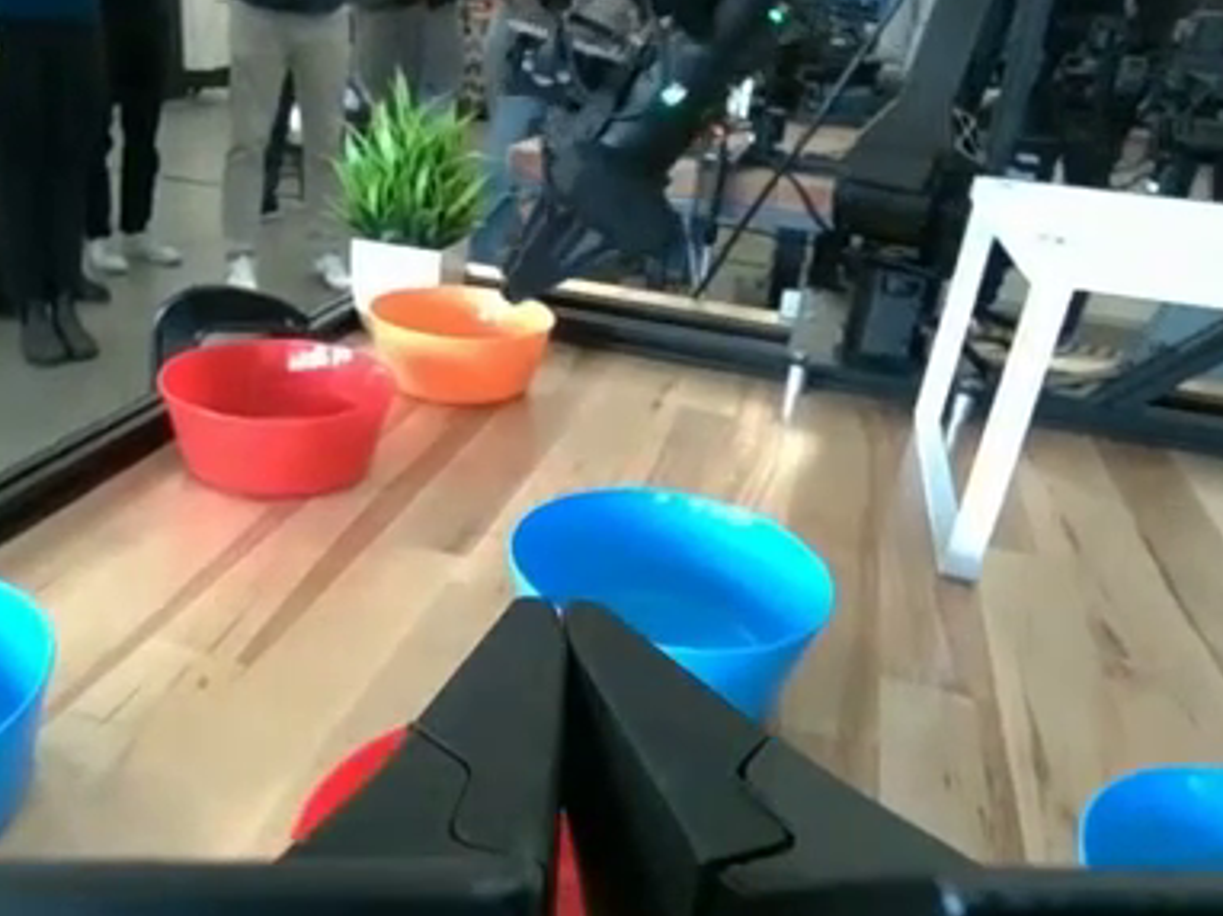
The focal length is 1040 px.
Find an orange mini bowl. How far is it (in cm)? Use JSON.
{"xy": [440, 350], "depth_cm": 63.0}
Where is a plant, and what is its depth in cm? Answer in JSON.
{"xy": [411, 168], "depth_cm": 71.6}
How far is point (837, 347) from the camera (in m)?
0.745
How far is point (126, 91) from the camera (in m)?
3.267
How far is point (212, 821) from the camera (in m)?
0.319
